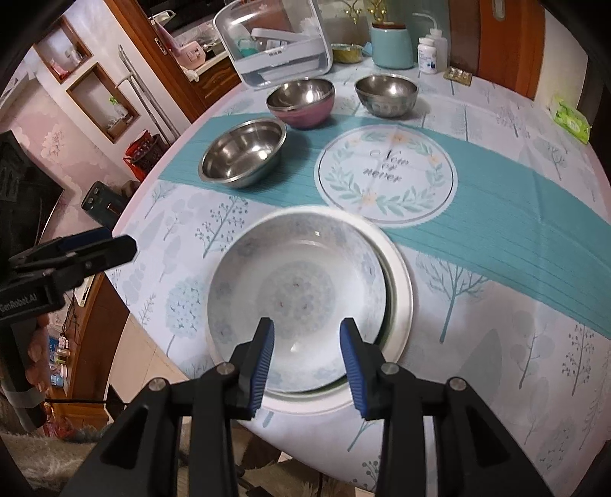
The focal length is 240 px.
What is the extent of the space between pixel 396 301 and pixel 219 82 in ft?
5.54

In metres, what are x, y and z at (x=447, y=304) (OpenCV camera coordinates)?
(0.143, 0.042, 0.203)

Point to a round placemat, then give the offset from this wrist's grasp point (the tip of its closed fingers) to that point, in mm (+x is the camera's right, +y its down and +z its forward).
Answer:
(386, 172), offset (107, -160, 157)

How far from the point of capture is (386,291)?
0.689 ft

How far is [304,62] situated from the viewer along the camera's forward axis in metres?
0.43

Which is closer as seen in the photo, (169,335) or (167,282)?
(169,335)

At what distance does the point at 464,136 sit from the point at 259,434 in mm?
509

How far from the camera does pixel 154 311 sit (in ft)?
0.98

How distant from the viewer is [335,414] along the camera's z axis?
191 millimetres

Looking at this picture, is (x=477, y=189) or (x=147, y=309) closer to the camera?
(x=477, y=189)

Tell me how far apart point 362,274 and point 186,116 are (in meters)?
1.50

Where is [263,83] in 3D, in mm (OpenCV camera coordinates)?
(-119, -493, 495)

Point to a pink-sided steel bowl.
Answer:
(301,101)

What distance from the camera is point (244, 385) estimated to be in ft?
0.23

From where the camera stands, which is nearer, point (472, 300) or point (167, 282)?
point (472, 300)

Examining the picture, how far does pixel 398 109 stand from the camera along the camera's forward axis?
0.973 feet

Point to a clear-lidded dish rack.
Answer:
(275, 41)

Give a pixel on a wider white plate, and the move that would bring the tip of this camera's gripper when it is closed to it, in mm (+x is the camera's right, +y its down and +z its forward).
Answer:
[401, 298], offset (87, -4, 73)

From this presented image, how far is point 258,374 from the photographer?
80 mm

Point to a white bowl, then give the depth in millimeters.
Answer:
[290, 275], 246 millimeters

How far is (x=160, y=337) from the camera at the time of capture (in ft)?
0.91

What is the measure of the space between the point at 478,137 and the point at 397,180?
201 millimetres

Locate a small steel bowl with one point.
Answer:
(386, 93)
